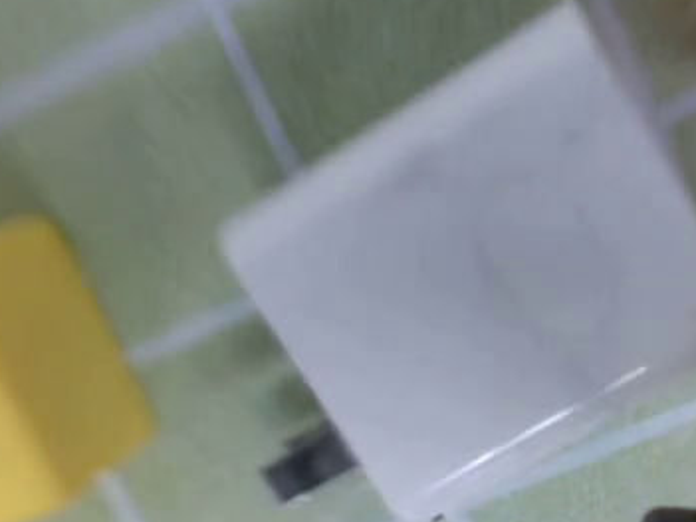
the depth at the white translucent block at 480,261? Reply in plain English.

The depth of the white translucent block at 480,261 is 14.1 centimeters.

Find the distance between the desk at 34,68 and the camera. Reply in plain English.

Relative to the camera, the desk at 34,68 sits at a depth of 17.9 centimeters.

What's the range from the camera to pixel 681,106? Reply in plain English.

Relative to the camera, pixel 681,106 sits at a depth of 16.0 centimeters.

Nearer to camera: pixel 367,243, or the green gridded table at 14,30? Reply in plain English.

Of pixel 367,243 and the green gridded table at 14,30, nearest the camera position is pixel 367,243.

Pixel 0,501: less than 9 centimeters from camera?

no

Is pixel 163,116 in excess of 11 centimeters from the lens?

yes

